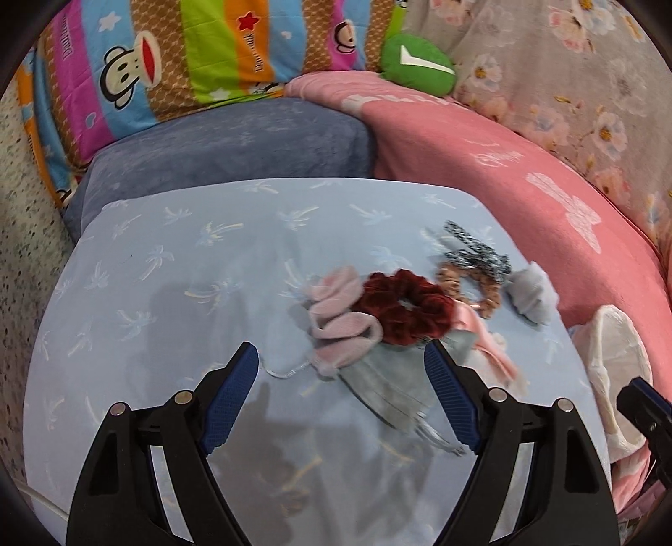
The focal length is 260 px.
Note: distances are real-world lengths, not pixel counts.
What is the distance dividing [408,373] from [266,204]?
9.80 inches

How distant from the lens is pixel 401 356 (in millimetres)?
190

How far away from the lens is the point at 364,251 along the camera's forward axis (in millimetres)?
269

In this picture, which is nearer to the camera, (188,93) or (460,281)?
(460,281)

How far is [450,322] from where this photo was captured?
0.598ft

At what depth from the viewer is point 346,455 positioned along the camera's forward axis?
5.68 inches

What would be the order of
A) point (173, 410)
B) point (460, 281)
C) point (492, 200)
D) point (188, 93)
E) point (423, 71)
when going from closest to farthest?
point (173, 410), point (460, 281), point (492, 200), point (188, 93), point (423, 71)

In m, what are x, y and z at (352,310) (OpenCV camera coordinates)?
(0.008, 0.027, 0.190)

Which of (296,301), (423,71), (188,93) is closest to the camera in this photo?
(296,301)

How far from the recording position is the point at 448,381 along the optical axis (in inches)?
3.36

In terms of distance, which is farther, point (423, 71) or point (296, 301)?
point (423, 71)

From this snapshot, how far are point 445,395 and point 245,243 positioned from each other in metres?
0.236

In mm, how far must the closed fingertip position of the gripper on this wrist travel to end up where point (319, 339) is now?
73

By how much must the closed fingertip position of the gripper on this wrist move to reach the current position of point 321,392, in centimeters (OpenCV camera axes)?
(-1.5, 5.1, 4.2)

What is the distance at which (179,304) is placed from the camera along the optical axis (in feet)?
0.662

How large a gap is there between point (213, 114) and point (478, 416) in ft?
2.767

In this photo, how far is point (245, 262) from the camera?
24.1 cm

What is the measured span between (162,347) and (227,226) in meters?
0.154

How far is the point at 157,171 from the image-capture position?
0.354 metres

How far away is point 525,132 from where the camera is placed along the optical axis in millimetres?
745

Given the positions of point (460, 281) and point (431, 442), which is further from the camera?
point (460, 281)

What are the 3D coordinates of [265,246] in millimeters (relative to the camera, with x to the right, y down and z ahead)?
(-79, -29, 258)

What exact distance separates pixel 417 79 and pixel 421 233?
38.52 inches

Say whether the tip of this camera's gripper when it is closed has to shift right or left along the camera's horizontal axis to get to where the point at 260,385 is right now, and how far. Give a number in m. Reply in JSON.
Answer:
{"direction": "left", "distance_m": 0.059}

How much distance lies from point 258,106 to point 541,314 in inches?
34.14

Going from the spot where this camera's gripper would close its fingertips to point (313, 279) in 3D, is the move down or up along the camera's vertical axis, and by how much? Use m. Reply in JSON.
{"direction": "up", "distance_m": 0.031}

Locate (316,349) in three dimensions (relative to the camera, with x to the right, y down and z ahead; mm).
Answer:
(-20, 58, 193)
